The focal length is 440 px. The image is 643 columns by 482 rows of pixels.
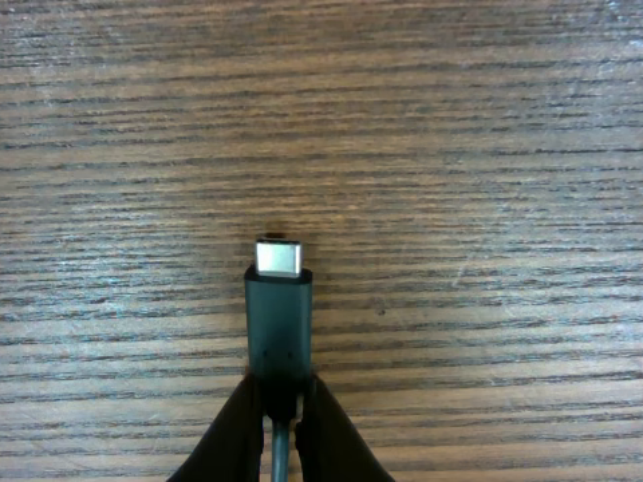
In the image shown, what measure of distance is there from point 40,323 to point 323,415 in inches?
2.36

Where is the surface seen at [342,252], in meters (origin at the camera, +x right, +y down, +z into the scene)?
(0.004, 0.002, 0.081)

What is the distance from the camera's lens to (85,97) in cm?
6.6

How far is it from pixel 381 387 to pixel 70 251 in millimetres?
69

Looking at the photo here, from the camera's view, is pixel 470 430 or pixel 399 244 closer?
pixel 399 244

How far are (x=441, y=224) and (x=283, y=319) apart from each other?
3.3cm

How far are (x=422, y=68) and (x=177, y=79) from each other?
0.125ft

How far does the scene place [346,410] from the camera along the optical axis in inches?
3.86

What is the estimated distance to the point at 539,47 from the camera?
6.8 cm

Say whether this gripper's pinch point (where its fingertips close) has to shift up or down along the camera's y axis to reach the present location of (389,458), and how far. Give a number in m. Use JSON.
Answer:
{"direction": "down", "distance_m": 0.018}

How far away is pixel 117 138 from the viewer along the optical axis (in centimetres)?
6.9

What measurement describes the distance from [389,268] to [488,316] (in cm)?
2.3

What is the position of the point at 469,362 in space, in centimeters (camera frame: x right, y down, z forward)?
(3.1, 2.5, 9.4)

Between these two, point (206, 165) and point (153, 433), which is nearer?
point (206, 165)

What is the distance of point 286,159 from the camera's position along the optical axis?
73 millimetres

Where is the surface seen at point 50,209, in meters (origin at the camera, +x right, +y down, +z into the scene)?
(-0.049, -0.006, 0.074)

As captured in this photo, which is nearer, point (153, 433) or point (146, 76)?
point (146, 76)

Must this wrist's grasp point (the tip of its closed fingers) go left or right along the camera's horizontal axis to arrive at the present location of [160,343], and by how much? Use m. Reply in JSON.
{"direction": "left", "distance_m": 0.025}

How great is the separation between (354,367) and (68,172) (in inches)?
2.64

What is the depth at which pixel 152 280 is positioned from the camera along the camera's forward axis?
0.081 metres

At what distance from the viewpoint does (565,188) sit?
7.8 centimetres

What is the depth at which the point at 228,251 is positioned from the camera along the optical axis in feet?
0.261

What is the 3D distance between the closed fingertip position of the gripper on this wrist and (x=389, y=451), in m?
0.031

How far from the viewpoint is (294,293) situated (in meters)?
0.078

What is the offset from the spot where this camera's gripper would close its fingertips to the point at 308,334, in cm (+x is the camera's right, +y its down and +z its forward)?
(0.6, -1.7, -1.1)
